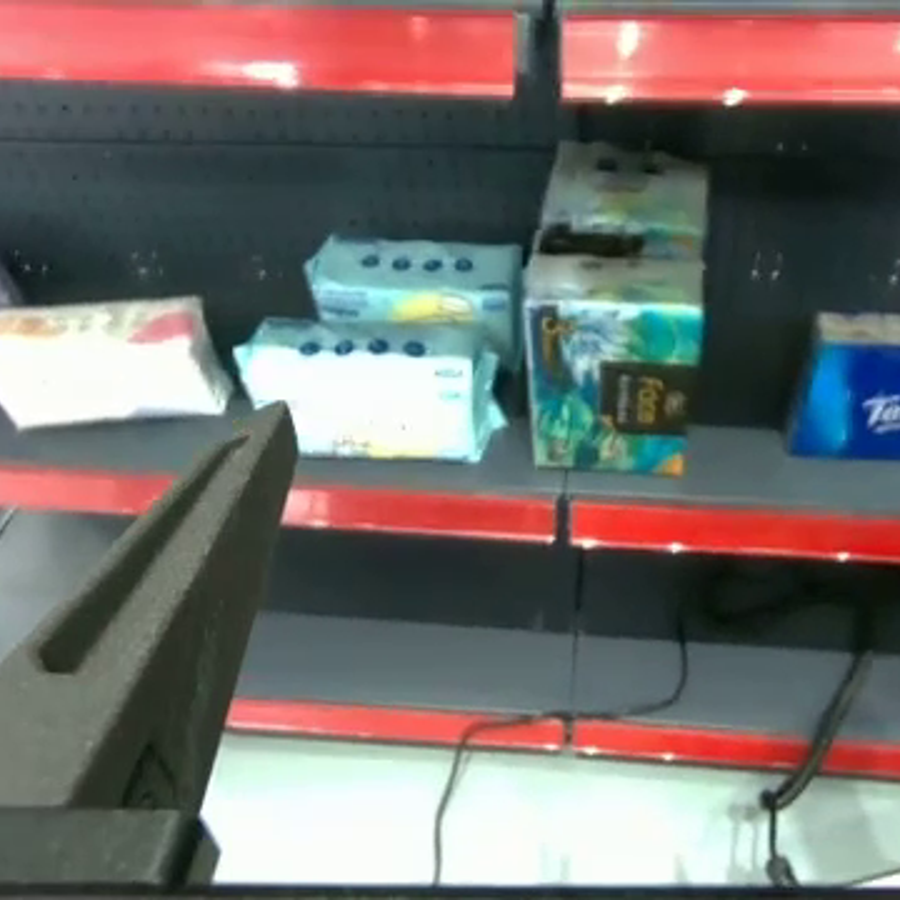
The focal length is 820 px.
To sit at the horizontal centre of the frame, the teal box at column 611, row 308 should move left.
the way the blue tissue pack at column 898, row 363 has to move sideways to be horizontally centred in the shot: left.
